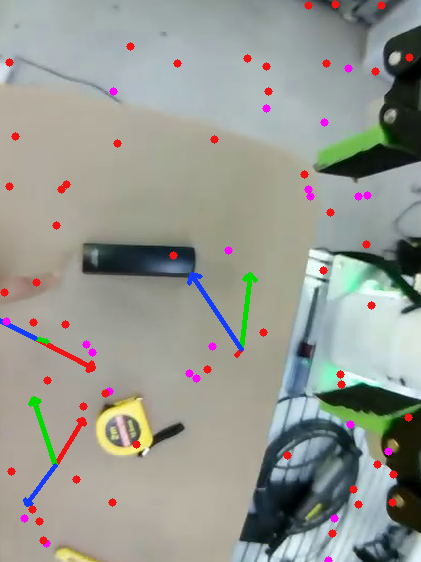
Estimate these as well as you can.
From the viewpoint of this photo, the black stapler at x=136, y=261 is 14.5 inches away.
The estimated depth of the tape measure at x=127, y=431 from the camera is 15.2 inches.
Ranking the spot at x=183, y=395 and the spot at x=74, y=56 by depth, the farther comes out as the spot at x=74, y=56.
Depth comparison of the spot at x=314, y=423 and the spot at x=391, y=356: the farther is the spot at x=314, y=423.
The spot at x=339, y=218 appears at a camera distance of 62.0 inches.
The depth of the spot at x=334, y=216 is 61.8 inches.
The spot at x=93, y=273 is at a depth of 15.5 inches.
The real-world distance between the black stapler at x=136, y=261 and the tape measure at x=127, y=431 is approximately 7.2 inches.
